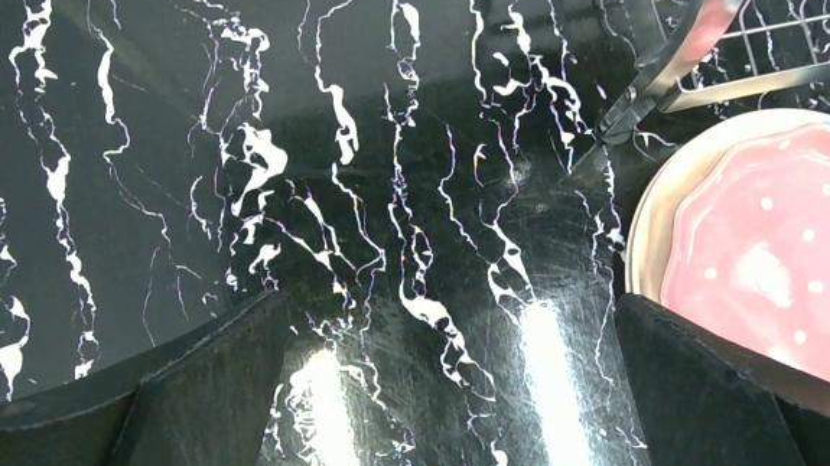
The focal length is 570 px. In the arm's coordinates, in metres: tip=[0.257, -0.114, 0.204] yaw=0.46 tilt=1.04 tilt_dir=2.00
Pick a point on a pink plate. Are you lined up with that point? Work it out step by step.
Pink plate: pixel (794, 276)
Going straight down, the gripper lands at: (442, 323)
Gap right in the picture ≈ 0.204 m
Gap up in the picture ≈ 0.029 m
Picture right, in the arm's axes = (cos(yaw), sin(yaw)) = (cos(0.46), sin(0.46)) = (0.896, 0.444)
Picture up, in the arm's axes = (-sin(yaw), cos(yaw)) = (-0.444, 0.896)
Move = gap right × picture right + gap up × picture up = 0.204 × (0.896, 0.444) + 0.029 × (-0.444, 0.896) = (0.170, 0.117) m
New position = tip + move = (0.257, -0.114) + (0.170, 0.117) = (0.427, 0.003) m
Distance to move = √(0.170² + 0.117²) = 0.206 m
Lined up (within 0.02 m)? 0.206 ≥ 0.02, so no
